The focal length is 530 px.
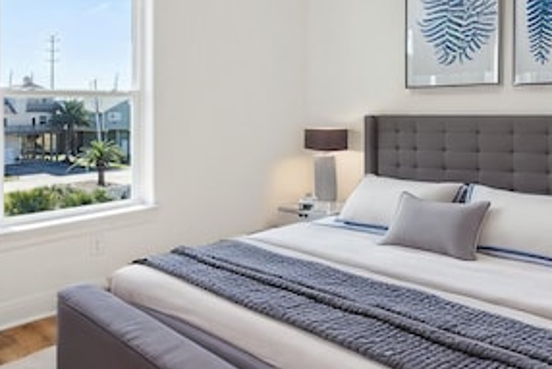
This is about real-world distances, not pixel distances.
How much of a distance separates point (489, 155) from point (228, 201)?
6.95 feet

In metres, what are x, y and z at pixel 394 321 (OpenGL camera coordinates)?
(0.42, -0.46, -1.88)

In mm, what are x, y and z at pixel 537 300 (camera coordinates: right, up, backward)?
(1043, -448, -2080)

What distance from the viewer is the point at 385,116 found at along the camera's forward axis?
12.8 ft

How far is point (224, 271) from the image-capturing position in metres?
2.52

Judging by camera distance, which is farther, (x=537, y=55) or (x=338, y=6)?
(x=338, y=6)

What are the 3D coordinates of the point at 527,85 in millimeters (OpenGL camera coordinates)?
(1630, 634, -3182)

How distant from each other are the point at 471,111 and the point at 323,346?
2340 millimetres

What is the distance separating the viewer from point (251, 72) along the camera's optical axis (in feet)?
14.5

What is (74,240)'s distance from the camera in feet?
12.3

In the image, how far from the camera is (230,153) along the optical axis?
14.5 feet

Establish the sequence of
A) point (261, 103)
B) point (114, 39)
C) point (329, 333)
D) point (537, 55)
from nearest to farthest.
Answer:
point (329, 333)
point (537, 55)
point (114, 39)
point (261, 103)

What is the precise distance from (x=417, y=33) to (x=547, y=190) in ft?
4.74

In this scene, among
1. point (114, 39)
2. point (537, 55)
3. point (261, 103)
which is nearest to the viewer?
point (537, 55)

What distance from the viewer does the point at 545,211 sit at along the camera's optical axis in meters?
2.65

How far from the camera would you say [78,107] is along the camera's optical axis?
376cm

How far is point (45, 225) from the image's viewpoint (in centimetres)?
358

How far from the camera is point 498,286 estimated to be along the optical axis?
7.34 feet

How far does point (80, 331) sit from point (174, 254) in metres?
0.62

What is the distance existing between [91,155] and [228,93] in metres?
1.14

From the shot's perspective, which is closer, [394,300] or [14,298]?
[394,300]

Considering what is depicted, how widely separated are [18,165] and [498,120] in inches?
122

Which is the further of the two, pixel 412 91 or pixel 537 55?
pixel 412 91
